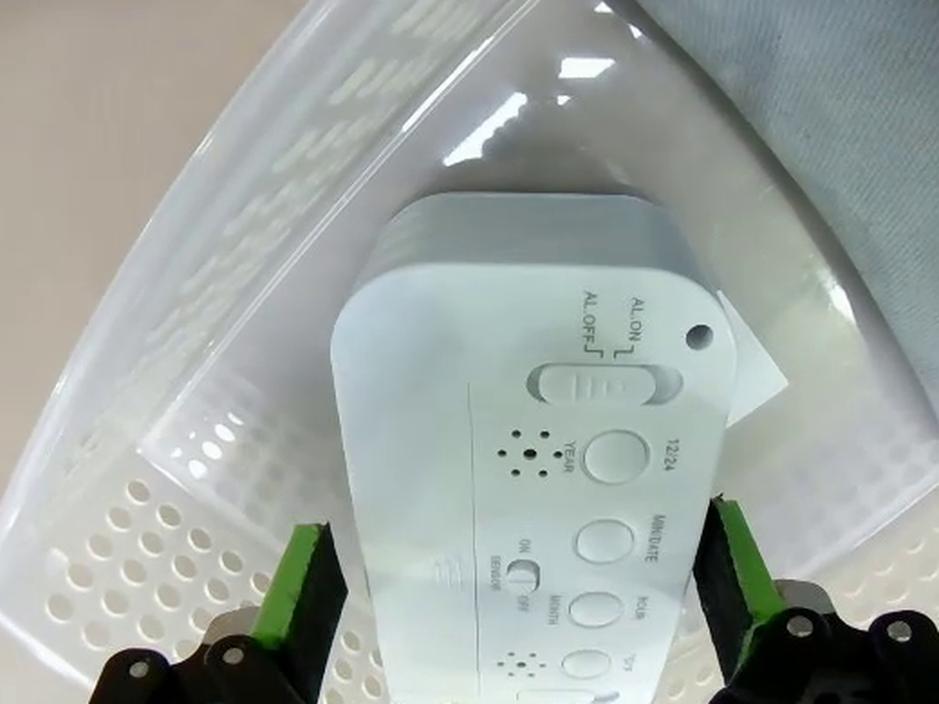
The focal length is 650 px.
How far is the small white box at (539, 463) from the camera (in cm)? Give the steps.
True size ≈ 6.6 cm
Edge pixels: (345, 463), (715, 463)
Size in the image = 715 - 345 = 370 px
Depth = focal length × true size / size in the image = 650 × 6.6 / 370 = 11.6 cm
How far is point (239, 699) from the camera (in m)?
0.086
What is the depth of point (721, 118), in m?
0.131
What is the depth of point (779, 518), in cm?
18.3
